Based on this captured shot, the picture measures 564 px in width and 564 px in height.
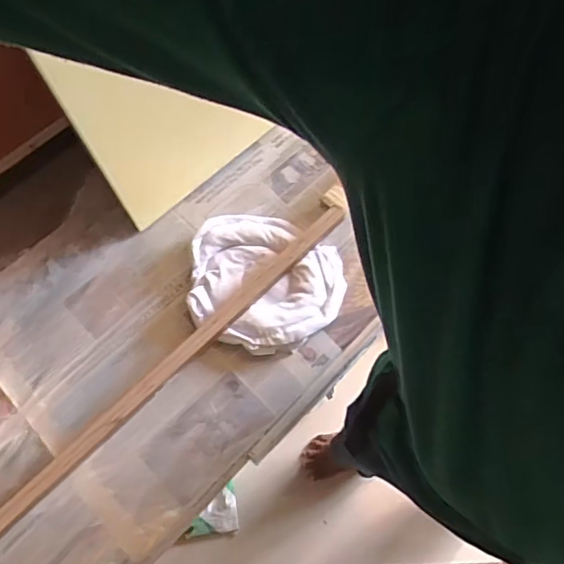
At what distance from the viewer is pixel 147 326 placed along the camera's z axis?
0.678 meters

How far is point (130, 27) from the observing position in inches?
7.86

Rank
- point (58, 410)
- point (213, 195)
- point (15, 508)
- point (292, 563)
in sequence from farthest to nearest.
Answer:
point (292, 563)
point (213, 195)
point (58, 410)
point (15, 508)

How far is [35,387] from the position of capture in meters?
0.645

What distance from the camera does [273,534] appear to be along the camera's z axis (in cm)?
128.9

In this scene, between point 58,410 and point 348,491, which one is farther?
point 348,491

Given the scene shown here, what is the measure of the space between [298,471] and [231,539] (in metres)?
0.228

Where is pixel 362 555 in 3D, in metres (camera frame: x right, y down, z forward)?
(0.198, 0.673, 1.283)

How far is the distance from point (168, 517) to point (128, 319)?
24.7cm

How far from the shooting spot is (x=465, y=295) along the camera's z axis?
26.0 centimetres

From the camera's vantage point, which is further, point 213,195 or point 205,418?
point 213,195

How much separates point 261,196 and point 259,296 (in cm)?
16.1

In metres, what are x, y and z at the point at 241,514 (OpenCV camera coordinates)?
(-0.100, 0.576, 1.293)

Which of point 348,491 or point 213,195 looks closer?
point 213,195

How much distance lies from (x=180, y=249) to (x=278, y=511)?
0.869 meters

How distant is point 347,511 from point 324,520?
0.061 m

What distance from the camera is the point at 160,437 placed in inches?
24.82

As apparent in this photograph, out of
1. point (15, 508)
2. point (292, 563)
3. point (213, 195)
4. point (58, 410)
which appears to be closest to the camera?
point (15, 508)

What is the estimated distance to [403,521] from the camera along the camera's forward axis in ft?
4.279

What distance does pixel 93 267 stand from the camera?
0.706 metres

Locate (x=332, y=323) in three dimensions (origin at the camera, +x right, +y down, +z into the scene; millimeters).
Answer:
(66, 54, 679)

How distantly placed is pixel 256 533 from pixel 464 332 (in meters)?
1.179

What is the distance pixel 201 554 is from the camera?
4.086 ft
